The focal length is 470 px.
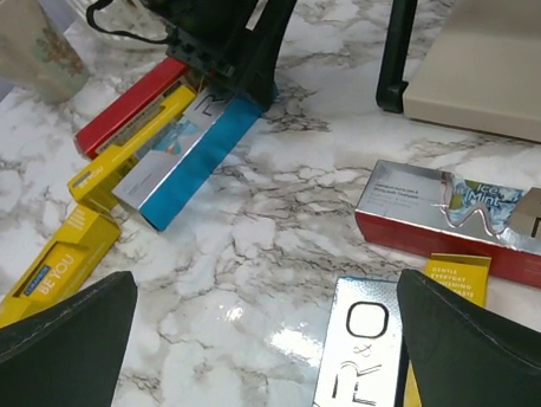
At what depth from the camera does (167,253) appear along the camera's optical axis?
42.2 centimetres

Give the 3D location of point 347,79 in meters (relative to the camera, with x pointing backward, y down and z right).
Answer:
(-0.457, -0.121, 0.076)

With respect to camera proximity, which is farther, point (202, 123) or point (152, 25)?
point (152, 25)

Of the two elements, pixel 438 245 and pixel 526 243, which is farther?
pixel 438 245

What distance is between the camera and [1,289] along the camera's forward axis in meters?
0.481

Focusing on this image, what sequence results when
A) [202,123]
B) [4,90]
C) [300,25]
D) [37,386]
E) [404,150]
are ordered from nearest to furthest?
[37,386], [404,150], [202,123], [300,25], [4,90]

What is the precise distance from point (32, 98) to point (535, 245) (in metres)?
0.675

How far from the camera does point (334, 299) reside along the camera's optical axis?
0.963 feet

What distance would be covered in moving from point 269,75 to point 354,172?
128mm

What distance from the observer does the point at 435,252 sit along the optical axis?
31.1 centimetres

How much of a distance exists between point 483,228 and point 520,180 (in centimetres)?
8.0

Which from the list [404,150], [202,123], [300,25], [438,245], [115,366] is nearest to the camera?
[115,366]

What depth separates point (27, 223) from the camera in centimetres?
52.5

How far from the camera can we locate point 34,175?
57.2cm

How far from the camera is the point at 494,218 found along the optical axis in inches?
11.05

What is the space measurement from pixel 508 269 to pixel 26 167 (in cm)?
55.5

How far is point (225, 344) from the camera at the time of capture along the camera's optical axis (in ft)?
1.147

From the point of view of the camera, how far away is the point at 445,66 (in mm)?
382

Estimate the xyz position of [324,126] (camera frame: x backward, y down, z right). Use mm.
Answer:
(-436, -72, 50)

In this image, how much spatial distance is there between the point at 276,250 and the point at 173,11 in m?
0.200

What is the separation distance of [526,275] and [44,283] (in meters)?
0.393

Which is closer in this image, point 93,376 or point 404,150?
point 93,376

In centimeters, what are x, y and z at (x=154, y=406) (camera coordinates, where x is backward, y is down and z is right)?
(-34.4, 15.2, -8.7)
